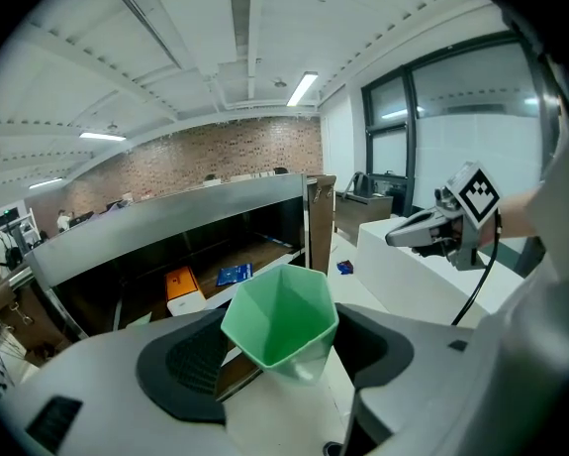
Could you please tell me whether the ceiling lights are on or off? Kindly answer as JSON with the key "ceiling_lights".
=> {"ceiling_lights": "on"}
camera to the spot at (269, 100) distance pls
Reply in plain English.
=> In this image, the depth of the spot at (269, 100) is roughly 9.0 ft.
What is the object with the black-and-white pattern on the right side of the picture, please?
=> A gripper with a square marker
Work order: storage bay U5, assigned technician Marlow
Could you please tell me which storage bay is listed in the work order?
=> U5
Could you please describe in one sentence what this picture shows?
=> A wide-angle view from a gripper shows a green faceted cup held between its dark jaws, with a shelf unit holding a few items, a second gripper with a black-and-white marker on the right, and a brick wall and windows in the background.
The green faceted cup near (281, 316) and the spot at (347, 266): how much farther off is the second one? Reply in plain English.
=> The camera's distance to the spot at (347, 266) is greater than its distance to the green faceted cup near (281, 316) by 5.2 ft.
